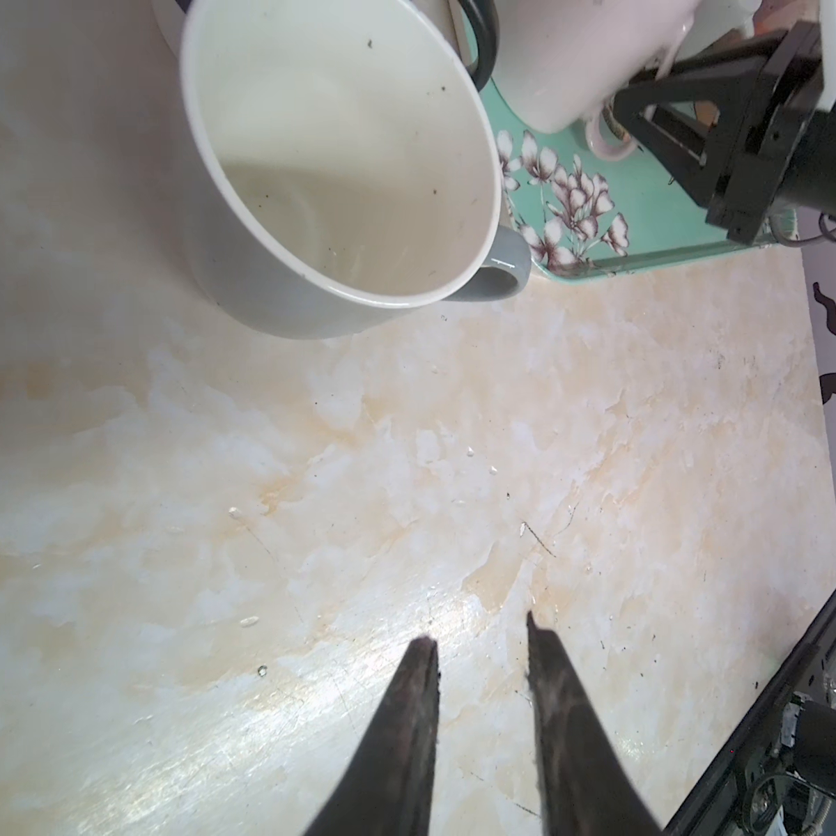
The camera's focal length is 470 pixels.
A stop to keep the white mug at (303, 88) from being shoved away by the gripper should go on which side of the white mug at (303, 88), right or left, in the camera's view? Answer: left
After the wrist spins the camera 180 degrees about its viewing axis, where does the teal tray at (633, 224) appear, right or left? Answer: left
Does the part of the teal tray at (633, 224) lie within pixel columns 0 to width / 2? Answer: no
